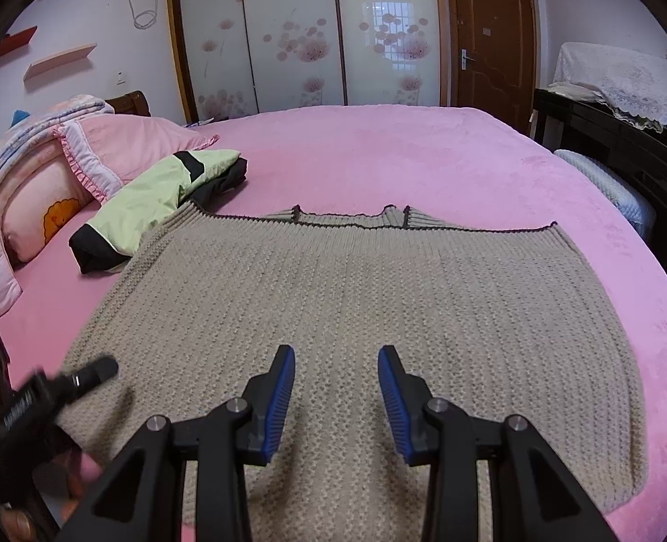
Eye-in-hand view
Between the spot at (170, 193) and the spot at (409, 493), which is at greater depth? spot at (170, 193)
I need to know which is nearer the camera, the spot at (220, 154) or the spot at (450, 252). spot at (450, 252)
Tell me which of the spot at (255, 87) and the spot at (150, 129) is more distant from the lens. spot at (255, 87)
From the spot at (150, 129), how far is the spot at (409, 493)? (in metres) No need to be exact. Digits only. 1.17
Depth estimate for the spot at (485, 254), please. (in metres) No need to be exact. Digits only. 0.23
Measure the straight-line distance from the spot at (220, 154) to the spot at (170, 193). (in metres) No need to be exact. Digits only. 0.13
